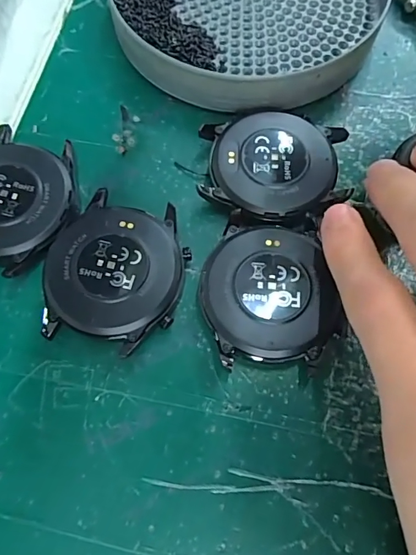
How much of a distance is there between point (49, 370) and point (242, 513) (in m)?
0.07

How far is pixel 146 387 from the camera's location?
13.3 cm

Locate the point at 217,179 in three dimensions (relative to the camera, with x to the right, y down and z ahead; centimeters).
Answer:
(0.3, -3.5, 15.0)

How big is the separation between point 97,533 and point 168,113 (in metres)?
0.15

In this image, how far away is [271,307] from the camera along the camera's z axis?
5.17 inches

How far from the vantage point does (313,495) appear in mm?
122

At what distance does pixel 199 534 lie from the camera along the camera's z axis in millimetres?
119

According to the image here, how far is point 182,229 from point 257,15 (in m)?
0.10

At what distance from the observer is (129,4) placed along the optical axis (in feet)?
0.56

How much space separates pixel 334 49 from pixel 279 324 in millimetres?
118

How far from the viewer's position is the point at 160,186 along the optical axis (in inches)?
6.29

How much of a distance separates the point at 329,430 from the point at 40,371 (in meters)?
0.09

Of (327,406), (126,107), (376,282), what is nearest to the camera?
(376,282)

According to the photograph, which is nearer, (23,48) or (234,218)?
(234,218)

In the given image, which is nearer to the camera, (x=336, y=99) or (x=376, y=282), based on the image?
(x=376, y=282)

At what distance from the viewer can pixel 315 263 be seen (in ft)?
0.45

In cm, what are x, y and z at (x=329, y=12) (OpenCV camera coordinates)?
(5.1, -11.1, 17.9)

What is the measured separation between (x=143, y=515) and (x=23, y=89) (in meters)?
0.16

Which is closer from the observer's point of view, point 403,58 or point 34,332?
point 34,332

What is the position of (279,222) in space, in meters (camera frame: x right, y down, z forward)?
(0.024, -0.019, 0.144)

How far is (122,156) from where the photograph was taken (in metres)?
0.16

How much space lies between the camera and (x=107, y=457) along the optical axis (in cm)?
12.6

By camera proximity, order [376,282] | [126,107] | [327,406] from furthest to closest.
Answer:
[126,107]
[327,406]
[376,282]
